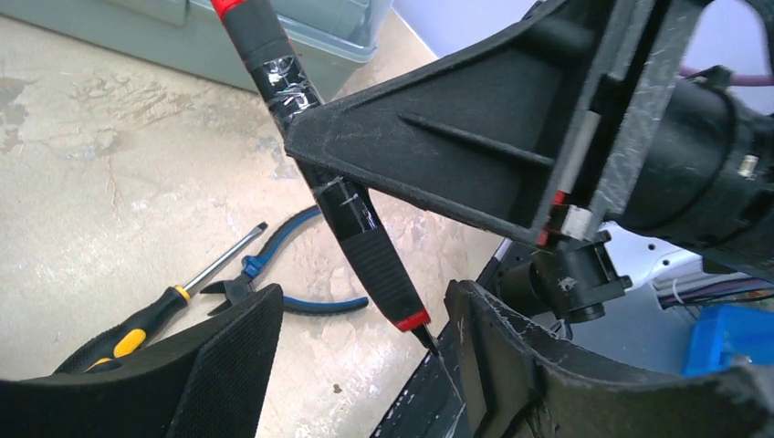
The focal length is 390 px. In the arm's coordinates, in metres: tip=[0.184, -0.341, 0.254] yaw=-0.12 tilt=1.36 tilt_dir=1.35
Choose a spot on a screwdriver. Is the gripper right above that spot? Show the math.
Screwdriver: at (132, 333)
Spot straight below the gripper: (372, 286)
Gap right in the image ≈ -0.094 m
Gap up in the image ≈ 0.014 m (measured parallel to the ground, though from here the point appears below the landing spot)
Image right, in the arm's axes = (cos(yaw), sin(yaw)) = (cos(-0.12), sin(-0.12)) = (0.993, -0.120)
Image up, in the arm's axes = (-sin(yaw), cos(yaw)) = (0.120, 0.993)
Move = gap right × image right + gap up × image up = -0.094 × (0.993, -0.120) + 0.014 × (0.120, 0.993) = (-0.092, 0.025) m
Target = tip + move = (0.184, -0.341) + (-0.092, 0.025) = (0.092, -0.316) m
Length of the move = √((-0.092)² + 0.025²) = 0.095 m
Lined up (within 0.02 m)? 0.095 ≥ 0.02, so no
